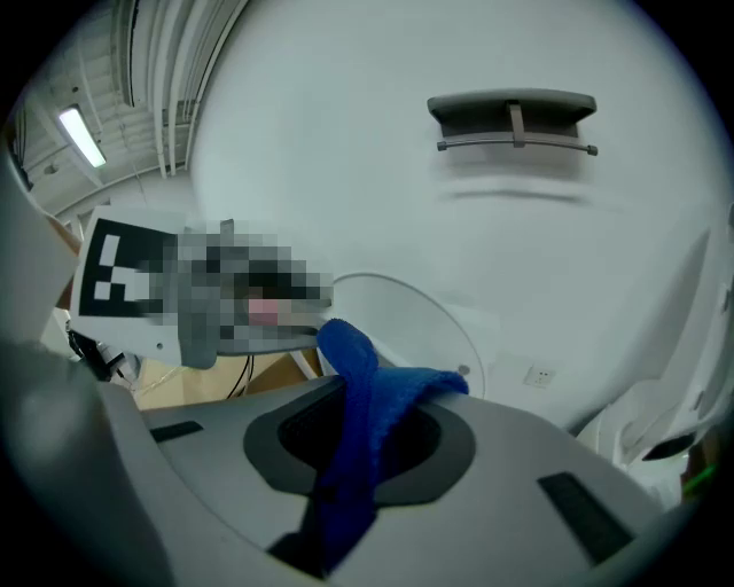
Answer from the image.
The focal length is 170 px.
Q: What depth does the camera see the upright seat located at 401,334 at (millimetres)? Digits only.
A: 233
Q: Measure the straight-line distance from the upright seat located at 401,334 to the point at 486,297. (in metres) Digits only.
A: 0.301
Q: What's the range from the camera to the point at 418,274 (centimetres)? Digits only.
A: 47.6
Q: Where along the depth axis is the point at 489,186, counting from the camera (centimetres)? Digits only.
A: 28.5
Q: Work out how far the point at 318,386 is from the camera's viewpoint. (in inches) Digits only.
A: 3.4
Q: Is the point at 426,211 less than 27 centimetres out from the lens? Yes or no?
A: no
